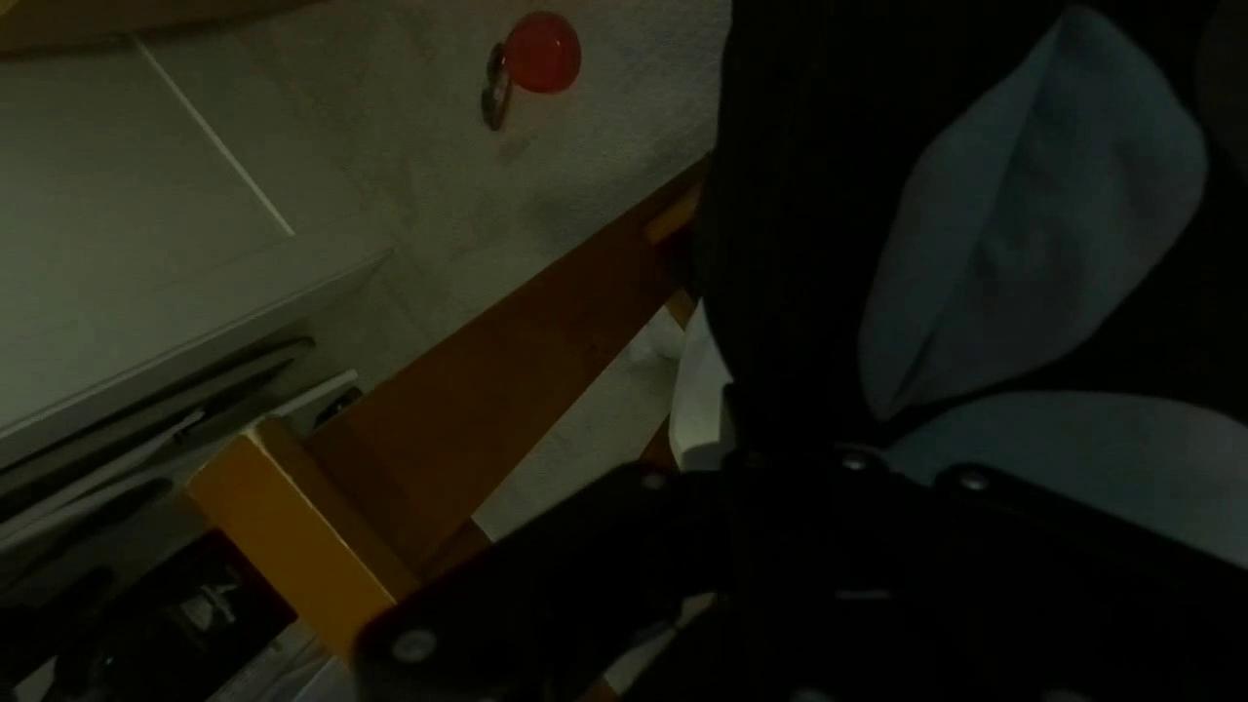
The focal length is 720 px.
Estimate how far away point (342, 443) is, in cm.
30.1
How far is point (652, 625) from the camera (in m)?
0.12
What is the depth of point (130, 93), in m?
1.16
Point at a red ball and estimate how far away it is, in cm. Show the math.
Position in the image: (543, 45)
Opposite edges: (504, 52), (580, 52)
Apparent span = 580 - 504 = 76 px
True span ≈ 11.4 cm
Distance = focal length * true span / apparent span = 720 * 11.4 / 76 = 108.0 cm
